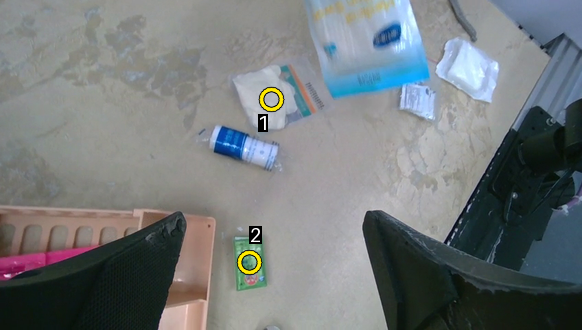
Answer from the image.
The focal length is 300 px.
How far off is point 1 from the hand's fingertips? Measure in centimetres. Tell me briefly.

27.2 cm, roughly.

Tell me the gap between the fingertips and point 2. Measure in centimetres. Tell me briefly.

Close to 20.7 cm.

